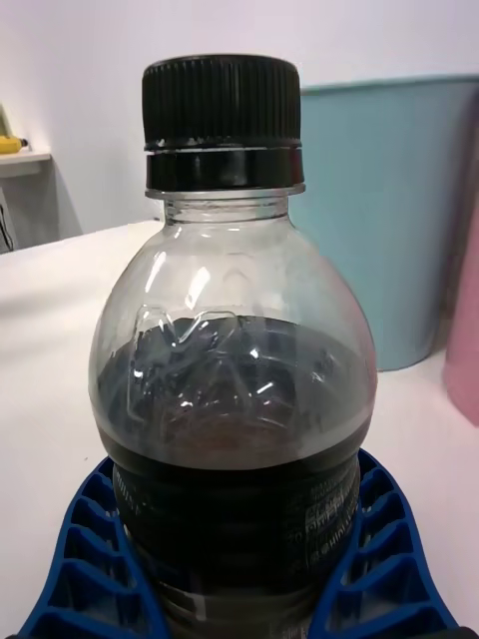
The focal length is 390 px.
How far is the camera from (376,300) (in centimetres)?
31.1

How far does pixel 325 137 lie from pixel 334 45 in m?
0.236

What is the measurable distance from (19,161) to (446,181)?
1509 mm

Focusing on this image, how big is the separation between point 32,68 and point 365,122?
1362 millimetres

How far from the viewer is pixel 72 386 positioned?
1.157 ft

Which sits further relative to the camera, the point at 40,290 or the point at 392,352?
the point at 40,290

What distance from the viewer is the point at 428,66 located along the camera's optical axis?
360mm

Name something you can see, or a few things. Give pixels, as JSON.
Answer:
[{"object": "ridged black cap", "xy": [222, 96]}]

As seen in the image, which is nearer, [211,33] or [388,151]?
[388,151]

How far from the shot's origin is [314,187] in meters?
0.291

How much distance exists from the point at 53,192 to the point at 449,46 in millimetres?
1478

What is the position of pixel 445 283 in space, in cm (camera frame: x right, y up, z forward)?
(17.2, 3.2, 31.9)

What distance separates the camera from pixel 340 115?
0.838 feet

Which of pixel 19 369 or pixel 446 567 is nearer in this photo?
pixel 446 567

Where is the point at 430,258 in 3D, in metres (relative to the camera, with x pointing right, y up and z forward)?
(0.147, 0.049, 0.295)

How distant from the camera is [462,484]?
0.238 meters

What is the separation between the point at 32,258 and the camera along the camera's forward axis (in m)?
0.694

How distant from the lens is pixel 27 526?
0.232 metres
